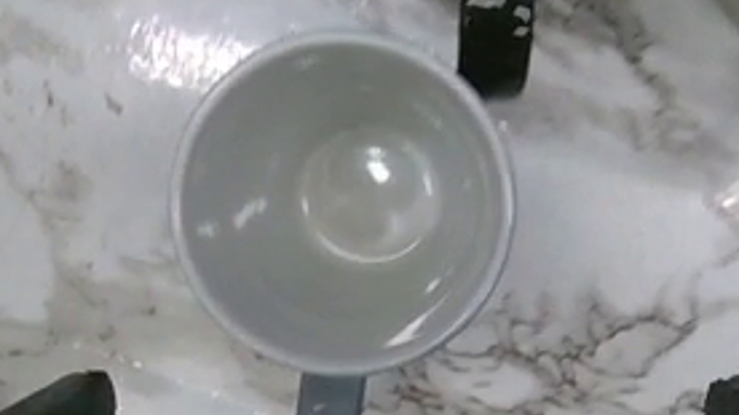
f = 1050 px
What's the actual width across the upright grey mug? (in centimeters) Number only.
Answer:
6.7
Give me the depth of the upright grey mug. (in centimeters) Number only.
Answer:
29.5
